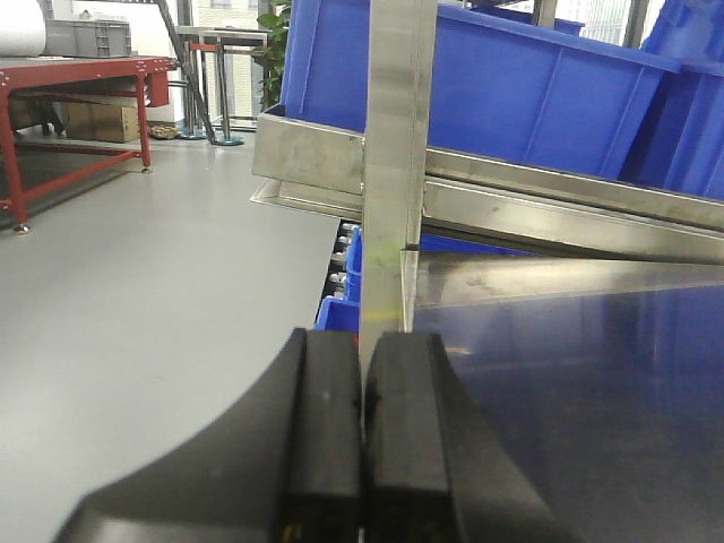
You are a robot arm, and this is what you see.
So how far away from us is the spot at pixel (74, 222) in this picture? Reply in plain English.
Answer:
Seen from the camera, the spot at pixel (74, 222) lies at a depth of 2.62 metres.
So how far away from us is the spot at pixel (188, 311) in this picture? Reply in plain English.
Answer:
Seen from the camera, the spot at pixel (188, 311) lies at a depth of 2.04 metres.
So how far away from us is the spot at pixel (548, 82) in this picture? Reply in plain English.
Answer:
Seen from the camera, the spot at pixel (548, 82) lies at a depth of 0.68 metres.
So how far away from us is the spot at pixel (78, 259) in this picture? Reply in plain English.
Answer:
Seen from the camera, the spot at pixel (78, 259) lies at a depth of 2.33 metres.
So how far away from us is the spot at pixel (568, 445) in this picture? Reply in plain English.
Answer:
Seen from the camera, the spot at pixel (568, 445) lies at a depth of 0.31 metres.
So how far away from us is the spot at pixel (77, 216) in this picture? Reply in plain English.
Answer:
Seen from the camera, the spot at pixel (77, 216) lies at a depth of 2.68 metres.
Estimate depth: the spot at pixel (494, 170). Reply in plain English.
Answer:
The depth at the spot at pixel (494, 170) is 0.62 metres.
